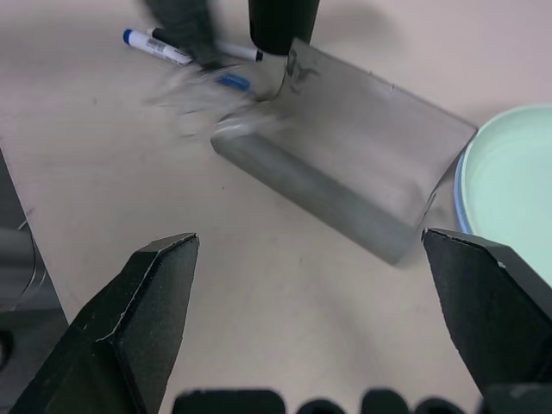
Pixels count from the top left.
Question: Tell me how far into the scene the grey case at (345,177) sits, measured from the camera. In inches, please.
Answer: 9.1 in

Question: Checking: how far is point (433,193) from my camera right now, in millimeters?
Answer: 225 mm

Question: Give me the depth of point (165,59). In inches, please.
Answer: 10.7 in

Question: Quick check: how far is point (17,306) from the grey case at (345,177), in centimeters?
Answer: 38.7 cm

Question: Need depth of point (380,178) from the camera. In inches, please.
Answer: 9.1 in

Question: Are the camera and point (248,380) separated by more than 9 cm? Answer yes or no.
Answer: yes

